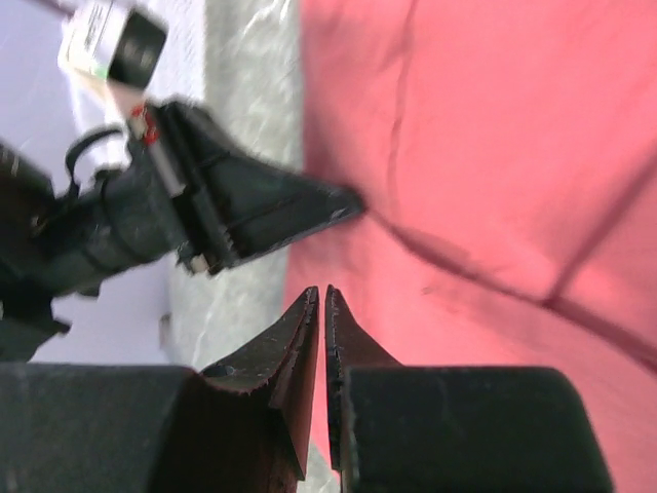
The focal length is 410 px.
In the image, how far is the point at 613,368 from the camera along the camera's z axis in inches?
6.20

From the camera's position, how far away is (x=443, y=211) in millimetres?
211

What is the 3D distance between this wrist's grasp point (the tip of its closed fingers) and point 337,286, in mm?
151

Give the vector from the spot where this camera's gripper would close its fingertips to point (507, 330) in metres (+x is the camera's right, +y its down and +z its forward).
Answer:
(0.087, 0.023, 0.043)

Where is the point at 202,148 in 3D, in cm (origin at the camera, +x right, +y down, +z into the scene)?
(-7.6, -5.4, 22.7)

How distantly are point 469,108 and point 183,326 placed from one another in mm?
614

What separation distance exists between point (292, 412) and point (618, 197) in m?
0.145

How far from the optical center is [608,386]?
160 millimetres

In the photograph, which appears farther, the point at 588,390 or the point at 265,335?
the point at 588,390

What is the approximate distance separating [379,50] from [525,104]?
0.317 feet

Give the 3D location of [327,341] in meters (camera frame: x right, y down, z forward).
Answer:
(-0.002, 0.023, 0.094)

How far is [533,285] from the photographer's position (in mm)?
179

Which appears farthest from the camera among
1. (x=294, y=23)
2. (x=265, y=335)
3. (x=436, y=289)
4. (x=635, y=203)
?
(x=294, y=23)

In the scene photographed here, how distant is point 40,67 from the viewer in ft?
1.705

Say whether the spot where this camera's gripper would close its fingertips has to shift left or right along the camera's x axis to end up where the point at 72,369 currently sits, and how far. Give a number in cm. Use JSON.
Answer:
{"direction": "left", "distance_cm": 1.7}

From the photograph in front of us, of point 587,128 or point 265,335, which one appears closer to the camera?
point 265,335

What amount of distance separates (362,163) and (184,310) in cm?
50.2

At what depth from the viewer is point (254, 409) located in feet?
0.153

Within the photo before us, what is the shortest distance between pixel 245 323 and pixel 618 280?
37.3cm

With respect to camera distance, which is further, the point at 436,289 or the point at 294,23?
the point at 294,23

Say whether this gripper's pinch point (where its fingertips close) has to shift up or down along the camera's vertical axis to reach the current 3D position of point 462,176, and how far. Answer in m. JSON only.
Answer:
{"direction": "up", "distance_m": 0.052}

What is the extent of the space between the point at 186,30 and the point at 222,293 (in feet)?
1.004

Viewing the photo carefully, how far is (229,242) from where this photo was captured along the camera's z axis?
23.3 centimetres

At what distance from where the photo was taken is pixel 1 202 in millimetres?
197

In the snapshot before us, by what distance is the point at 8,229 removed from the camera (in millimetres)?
205

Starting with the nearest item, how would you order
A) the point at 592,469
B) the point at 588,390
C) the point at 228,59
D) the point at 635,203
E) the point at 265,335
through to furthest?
1. the point at 592,469
2. the point at 265,335
3. the point at 635,203
4. the point at 588,390
5. the point at 228,59

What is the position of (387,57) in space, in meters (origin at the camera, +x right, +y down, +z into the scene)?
(0.028, -0.105, 0.226)
